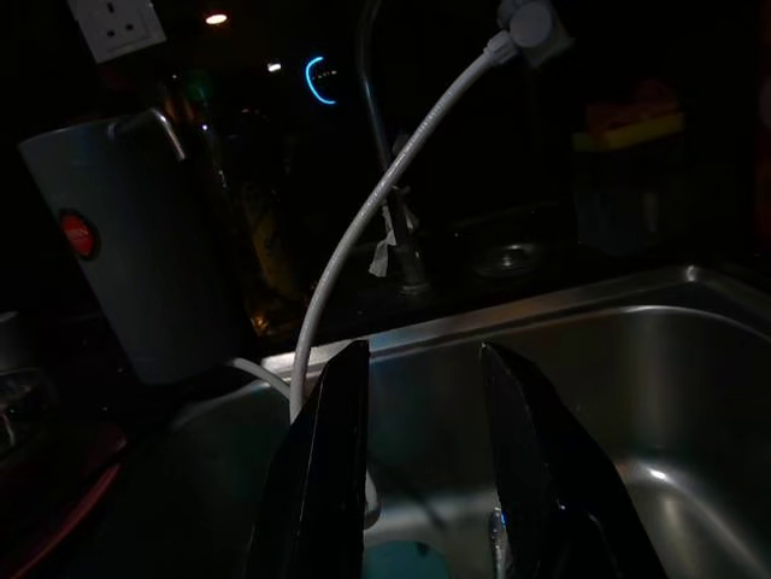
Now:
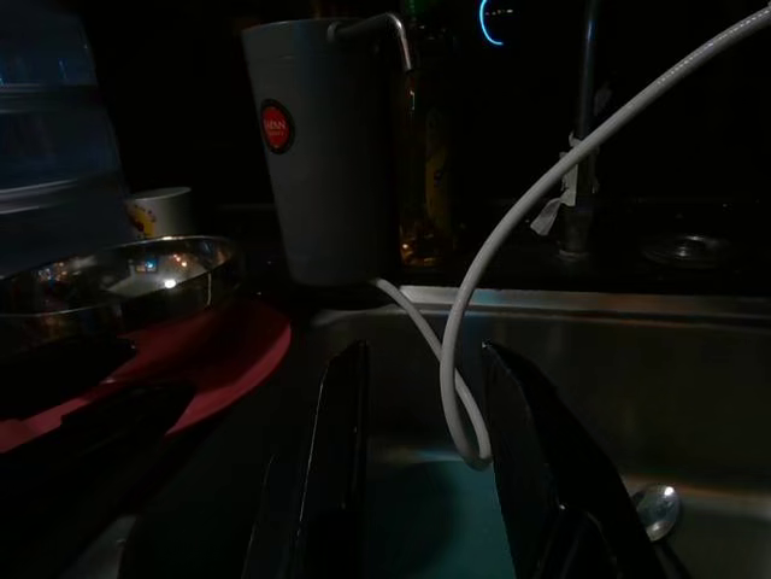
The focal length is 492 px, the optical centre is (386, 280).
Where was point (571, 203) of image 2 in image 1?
[394, 242]
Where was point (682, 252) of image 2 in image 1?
[507, 262]
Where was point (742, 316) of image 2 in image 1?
[565, 308]
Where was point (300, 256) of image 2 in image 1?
[144, 357]
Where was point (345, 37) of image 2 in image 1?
[128, 135]
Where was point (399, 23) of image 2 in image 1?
[163, 118]
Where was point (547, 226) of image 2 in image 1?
[383, 267]
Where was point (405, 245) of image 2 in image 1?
[259, 318]
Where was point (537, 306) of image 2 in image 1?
[392, 346]
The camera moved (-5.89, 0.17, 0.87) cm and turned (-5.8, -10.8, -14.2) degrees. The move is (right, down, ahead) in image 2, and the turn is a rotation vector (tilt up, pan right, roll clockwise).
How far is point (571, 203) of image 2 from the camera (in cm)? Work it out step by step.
Match in image 1: (394, 242)
Lens distortion: small
Without the rotation = (394, 242) rotated by (5.8, 10.8, 14.2) degrees = (504, 205)
Shift in x = 504 - 571 = -67 px
Pixels from centre = 504 - 386 = 118 px
Depth = (focal length × move right - pixels from centre × move ahead) / shift = (492 × (-5.89) - 118 × 0.87) / (-67) = (-2897.88 - 102.66) / (-67) = -3000.54 / (-67) = 44.8 cm
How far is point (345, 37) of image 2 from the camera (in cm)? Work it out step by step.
Match in image 1: (128, 135)
Lens distortion: small
Without the rotation = (128, 135) rotated by (5.8, 10.8, 14.2) degrees = (275, 45)
Shift in x = 275 - 345 = -70 px
Pixels from centre = 275 - 386 = -111 px
Depth = (focal length × move right - pixels from centre × move ahead) / shift = (492 × (-5.89) - (-111) × 0.87) / (-70) = (-2897.88 - (-96.57)) / (-70) = -2801.31 / (-70) = 40.0 cm
